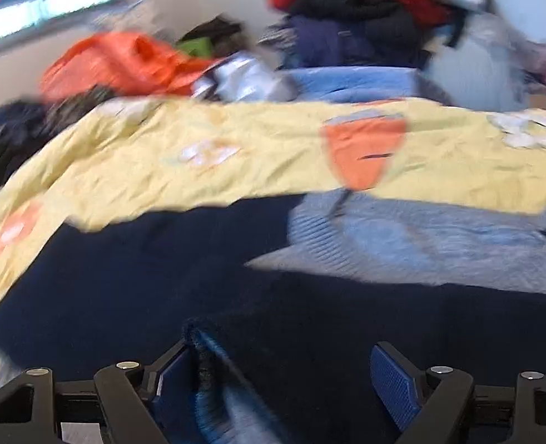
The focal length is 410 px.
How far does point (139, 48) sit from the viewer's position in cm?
82.2

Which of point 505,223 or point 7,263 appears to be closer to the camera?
point 505,223

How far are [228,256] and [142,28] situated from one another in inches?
82.96

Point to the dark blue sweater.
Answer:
(398, 318)

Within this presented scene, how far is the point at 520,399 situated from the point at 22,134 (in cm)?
78.9

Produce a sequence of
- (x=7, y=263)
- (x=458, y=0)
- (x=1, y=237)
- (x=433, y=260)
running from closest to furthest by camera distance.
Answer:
1. (x=433, y=260)
2. (x=7, y=263)
3. (x=1, y=237)
4. (x=458, y=0)

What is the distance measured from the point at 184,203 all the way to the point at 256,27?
8.040 ft

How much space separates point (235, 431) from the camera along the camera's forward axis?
0.133 metres

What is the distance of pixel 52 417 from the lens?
6.6 cm

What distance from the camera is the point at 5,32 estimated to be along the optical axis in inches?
64.50

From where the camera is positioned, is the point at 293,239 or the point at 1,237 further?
the point at 1,237

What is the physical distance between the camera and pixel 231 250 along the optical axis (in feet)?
0.943

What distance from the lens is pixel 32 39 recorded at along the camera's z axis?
1.774m

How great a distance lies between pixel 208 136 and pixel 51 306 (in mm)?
291

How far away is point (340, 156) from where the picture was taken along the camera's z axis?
36.9cm

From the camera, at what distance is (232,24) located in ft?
8.010

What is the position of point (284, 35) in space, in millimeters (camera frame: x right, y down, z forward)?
(40, -721, 1488)

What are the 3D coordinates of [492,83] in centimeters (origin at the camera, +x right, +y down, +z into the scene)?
(81.4, -53.4, 133.6)
